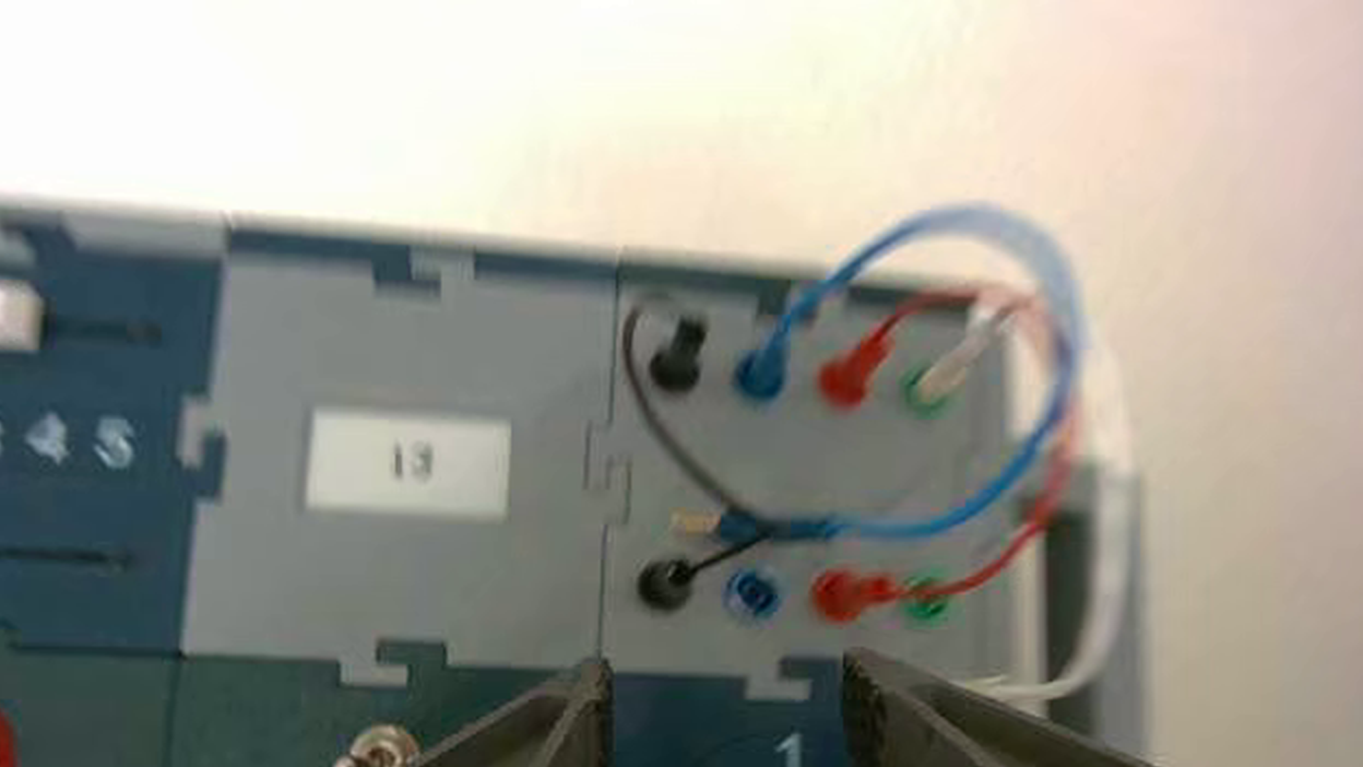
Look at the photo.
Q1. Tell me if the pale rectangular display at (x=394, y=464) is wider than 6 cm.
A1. No

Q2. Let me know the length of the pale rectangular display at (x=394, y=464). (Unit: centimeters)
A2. Best guess, 4.9 cm.

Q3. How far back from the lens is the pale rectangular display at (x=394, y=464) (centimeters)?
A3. I'd say 23.6 cm.

